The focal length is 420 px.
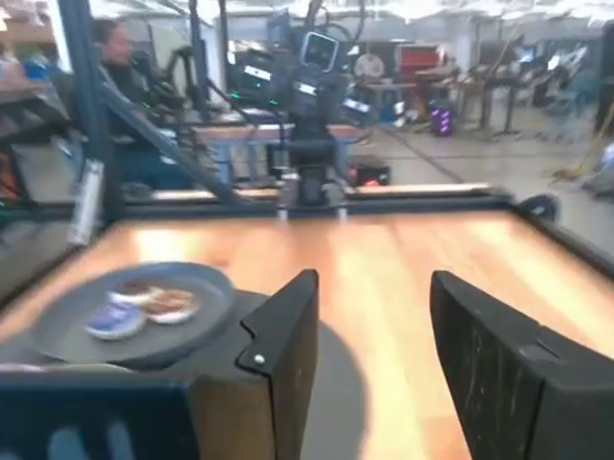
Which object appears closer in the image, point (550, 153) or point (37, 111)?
point (37, 111)

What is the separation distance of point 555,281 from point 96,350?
517 millimetres

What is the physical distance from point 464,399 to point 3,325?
20.25 inches

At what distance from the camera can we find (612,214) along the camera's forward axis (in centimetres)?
366.8

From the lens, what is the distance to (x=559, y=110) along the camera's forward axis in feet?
12.876

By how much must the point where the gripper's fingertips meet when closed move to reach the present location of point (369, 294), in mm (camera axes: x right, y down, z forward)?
(57, 57, 378)

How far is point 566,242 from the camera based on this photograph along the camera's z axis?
1.938ft

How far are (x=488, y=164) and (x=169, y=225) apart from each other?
158.76 inches

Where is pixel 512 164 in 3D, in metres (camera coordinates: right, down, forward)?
(2.175, -0.697, 4.253)

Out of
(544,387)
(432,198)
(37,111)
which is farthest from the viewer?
(37,111)

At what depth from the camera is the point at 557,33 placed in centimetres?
377.4

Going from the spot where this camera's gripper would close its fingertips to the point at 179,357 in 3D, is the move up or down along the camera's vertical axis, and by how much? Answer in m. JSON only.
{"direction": "down", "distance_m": 0.094}

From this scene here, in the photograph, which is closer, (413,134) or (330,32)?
(330,32)

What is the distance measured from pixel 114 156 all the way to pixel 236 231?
253mm

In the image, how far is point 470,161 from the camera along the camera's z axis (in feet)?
13.409

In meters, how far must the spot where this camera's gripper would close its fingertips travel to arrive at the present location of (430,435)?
0.235

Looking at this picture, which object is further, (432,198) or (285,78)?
(432,198)

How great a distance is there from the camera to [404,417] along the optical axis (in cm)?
30.9

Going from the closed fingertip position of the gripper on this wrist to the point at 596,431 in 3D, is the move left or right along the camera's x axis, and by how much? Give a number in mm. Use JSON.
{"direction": "right", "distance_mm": 19}

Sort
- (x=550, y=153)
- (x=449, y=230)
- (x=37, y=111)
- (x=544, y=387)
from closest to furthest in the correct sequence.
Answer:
(x=544, y=387) < (x=449, y=230) < (x=37, y=111) < (x=550, y=153)

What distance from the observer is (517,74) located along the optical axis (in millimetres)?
4050

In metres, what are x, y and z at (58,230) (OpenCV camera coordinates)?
(-0.418, 0.001, 0.721)

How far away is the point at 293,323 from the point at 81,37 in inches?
29.46

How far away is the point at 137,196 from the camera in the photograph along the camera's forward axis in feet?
2.649

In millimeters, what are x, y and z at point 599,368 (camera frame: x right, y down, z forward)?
(44, 21, 59)

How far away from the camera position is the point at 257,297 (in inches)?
19.12

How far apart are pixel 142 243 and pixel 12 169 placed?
1.148 feet
